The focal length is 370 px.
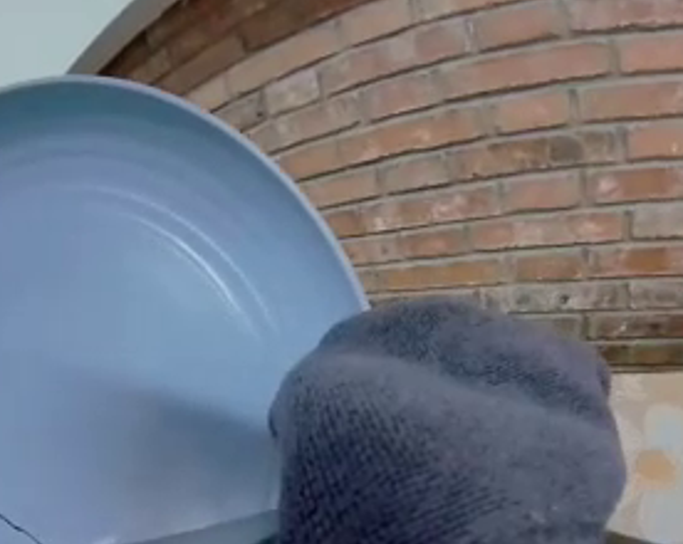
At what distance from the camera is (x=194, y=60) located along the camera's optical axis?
712mm

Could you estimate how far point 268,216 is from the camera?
5.51 inches

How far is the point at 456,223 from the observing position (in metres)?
0.60

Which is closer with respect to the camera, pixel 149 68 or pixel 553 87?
pixel 553 87

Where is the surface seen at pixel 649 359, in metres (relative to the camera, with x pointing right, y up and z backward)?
(0.546, -0.148, -0.516)

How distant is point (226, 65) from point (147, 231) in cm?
66.6

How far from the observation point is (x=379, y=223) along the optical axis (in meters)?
0.67

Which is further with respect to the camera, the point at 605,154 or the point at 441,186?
the point at 441,186

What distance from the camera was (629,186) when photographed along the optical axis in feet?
1.44

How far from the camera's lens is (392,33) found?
51.9 cm

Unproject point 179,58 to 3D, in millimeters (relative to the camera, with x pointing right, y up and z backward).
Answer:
(-345, 445, -727)

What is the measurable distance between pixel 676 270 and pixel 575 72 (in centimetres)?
33.9

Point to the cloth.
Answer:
[446, 473]

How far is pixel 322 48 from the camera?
581mm

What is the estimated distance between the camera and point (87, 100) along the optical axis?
0.12 meters

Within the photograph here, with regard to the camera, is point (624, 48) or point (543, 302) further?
point (543, 302)

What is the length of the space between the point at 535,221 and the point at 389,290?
1.008 ft

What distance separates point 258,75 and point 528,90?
18.24 inches
